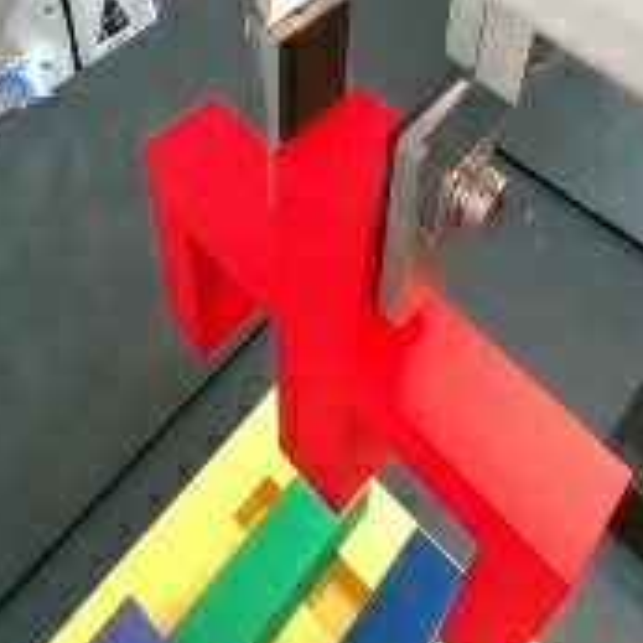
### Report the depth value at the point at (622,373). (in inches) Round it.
around 20 inches

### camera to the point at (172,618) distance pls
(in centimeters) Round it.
around 35 centimeters

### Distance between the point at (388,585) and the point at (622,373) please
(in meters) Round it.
around 0.30 meters

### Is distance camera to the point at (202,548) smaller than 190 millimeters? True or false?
false

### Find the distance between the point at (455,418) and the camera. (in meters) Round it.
around 0.15 meters

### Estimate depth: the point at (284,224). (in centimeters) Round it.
around 15 centimeters

